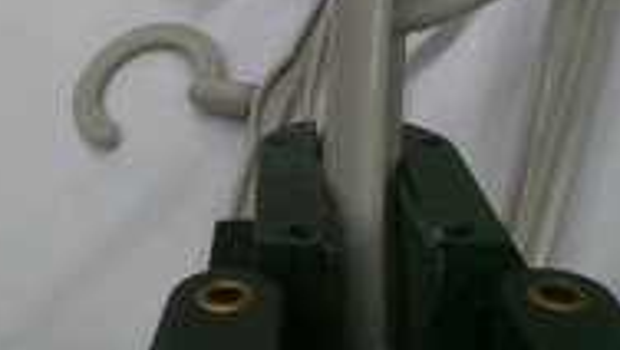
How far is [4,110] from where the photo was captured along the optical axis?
303 mm

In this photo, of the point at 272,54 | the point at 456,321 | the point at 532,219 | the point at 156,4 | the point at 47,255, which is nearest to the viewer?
the point at 456,321

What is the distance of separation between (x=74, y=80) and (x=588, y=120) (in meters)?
0.21

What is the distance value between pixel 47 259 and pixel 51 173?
37mm

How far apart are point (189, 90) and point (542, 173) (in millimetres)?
135

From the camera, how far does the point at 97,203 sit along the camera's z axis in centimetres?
27.4

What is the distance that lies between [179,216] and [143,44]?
0.275ft

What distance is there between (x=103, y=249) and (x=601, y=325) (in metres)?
0.22

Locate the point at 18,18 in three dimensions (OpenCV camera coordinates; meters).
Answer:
(-0.138, -0.074, 0.328)

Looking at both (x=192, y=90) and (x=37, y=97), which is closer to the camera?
(x=192, y=90)

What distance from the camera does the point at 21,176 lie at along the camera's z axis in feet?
0.94

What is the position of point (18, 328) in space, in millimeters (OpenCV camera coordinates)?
(-105, 55, 254)

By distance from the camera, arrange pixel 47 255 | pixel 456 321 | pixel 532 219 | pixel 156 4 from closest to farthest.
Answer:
pixel 456 321
pixel 532 219
pixel 47 255
pixel 156 4

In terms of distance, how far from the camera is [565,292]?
73mm

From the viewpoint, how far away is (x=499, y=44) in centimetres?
27.9

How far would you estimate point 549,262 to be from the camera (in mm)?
237

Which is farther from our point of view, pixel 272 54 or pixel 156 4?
pixel 156 4

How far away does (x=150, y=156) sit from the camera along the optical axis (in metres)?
0.28

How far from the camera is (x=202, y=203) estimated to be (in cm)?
26.7

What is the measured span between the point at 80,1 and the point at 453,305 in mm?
298

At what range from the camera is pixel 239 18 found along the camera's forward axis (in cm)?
30.7

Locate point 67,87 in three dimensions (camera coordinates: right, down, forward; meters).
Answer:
(-0.105, -0.038, 0.303)
